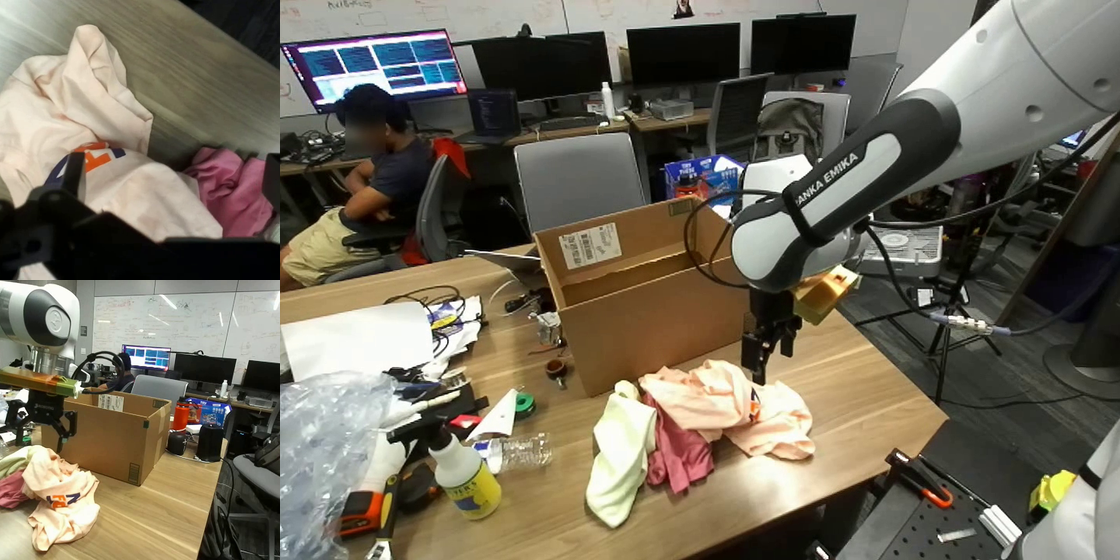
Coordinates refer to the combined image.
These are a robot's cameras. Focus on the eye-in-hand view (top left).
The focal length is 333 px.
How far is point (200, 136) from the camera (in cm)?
39.8
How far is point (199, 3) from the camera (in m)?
1.090
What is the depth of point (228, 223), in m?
0.398
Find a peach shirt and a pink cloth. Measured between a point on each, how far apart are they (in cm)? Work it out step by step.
Peach shirt: at (93, 120), depth ≈ 35.5 cm
Pink cloth: at (231, 193), depth ≈ 39.8 cm
Difference across the image ≈ 18.6 cm
Depth difference = 39.8 - 35.5 = 4.3 cm
Distance = sqrt(difference across the image^2 + depth difference^2) = sqrt(18.6^2 + 4.3^2) = 19.1 cm
